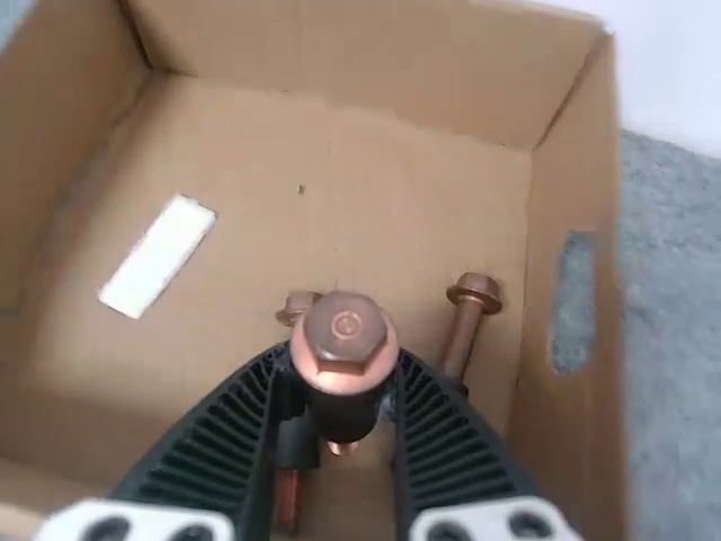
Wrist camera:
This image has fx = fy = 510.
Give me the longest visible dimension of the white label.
5.2cm
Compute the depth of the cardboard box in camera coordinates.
22.4cm
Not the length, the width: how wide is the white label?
2.0cm
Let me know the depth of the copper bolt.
10.5cm
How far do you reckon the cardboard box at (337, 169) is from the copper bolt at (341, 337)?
13.3cm
